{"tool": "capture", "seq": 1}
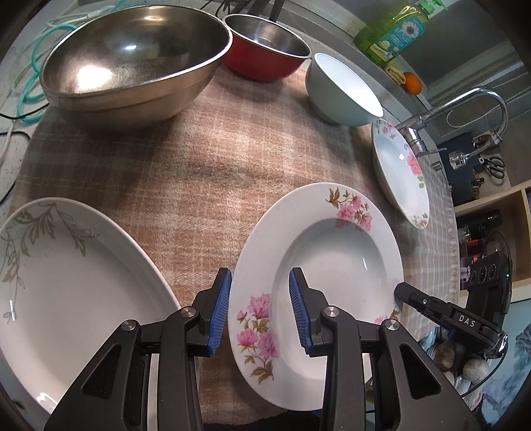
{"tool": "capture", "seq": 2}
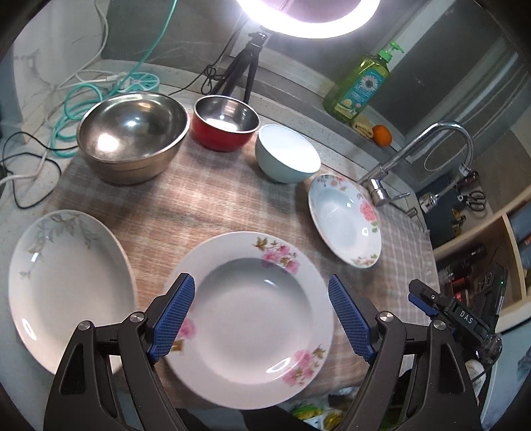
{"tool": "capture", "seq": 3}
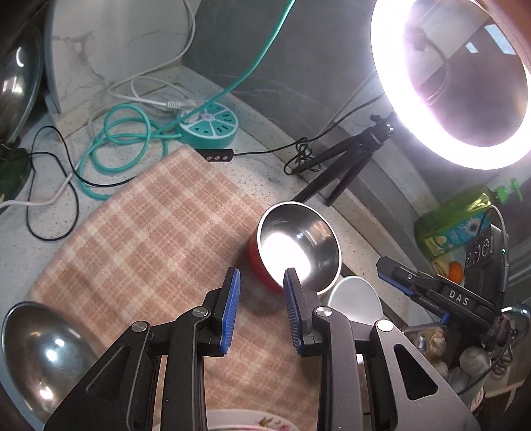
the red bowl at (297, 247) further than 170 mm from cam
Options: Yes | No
Yes
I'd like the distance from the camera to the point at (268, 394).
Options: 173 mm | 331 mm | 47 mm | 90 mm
173 mm
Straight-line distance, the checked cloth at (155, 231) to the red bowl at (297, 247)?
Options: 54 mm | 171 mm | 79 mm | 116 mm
171 mm
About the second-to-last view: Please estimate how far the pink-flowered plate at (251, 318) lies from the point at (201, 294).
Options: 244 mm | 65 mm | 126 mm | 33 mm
65 mm
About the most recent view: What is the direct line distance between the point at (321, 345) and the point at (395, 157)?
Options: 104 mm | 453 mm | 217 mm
453 mm
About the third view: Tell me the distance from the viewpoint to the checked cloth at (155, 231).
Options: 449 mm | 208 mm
208 mm
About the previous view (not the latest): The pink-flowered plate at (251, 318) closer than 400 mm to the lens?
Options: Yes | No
Yes
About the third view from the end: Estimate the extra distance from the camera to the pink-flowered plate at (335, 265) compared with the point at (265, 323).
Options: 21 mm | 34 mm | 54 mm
54 mm
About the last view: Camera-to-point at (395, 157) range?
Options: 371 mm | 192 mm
371 mm
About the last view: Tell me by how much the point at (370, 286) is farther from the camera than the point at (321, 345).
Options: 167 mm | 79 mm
167 mm
